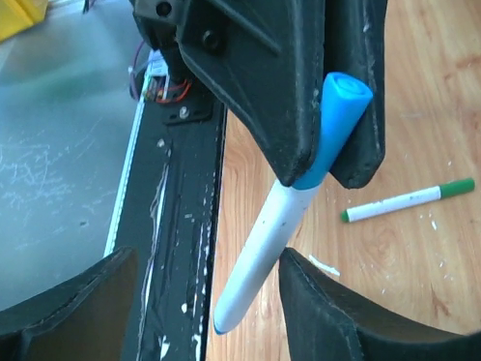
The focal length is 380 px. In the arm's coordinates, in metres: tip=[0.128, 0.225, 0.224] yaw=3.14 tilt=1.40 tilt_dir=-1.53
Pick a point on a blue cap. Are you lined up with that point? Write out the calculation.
Blue cap: at (347, 97)
Going straight down, the gripper lands at: (282, 350)
Gap right in the image ~ 0.055 m
Gap up in the image ~ 0.009 m
Image right, in the arm's axes = (cos(yaw), sin(yaw)) = (cos(3.14), sin(3.14)) = (-1.000, 0.002)
Image up, in the arm's axes = (-sin(yaw), cos(yaw)) = (-0.002, -1.000)
Move = gap right * image right + gap up * image up = 0.055 * (-1.000, 0.002) + 0.009 * (-0.002, -1.000) = (-0.055, -0.009) m
New position = tip + move = (0.128, 0.225) + (-0.055, -0.009) = (0.073, 0.216) m
Distance to move = sqrt((-0.055)**2 + (-0.009)**2) = 0.056 m
Lined up (within 0.02 m)? 0.056 >= 0.02, so no
